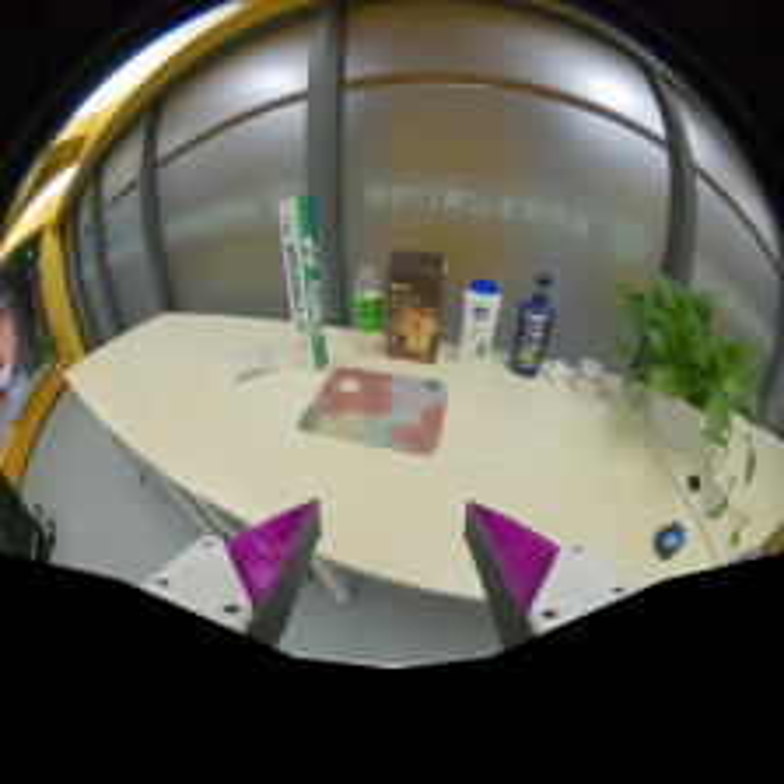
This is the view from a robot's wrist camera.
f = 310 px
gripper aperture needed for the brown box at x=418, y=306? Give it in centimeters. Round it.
12 cm

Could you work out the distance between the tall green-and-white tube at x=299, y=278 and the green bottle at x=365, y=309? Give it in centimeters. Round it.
17 cm

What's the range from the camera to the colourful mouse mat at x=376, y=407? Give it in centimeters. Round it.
59 cm

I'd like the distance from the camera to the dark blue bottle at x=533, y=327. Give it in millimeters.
592 mm

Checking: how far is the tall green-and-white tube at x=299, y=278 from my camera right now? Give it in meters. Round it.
0.55 m

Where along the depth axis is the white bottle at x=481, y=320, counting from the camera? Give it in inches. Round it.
24 in

